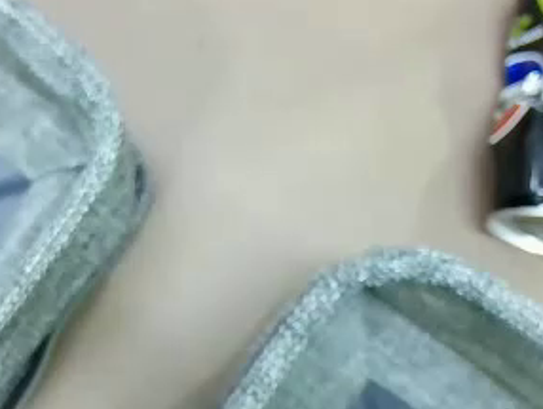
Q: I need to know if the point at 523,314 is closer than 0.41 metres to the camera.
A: yes
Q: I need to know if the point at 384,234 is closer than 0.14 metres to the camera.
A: no
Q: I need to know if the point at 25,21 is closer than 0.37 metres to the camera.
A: yes
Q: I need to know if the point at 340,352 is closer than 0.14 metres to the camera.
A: no
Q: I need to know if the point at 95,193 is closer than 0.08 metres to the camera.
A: no
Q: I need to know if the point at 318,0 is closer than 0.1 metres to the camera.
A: no
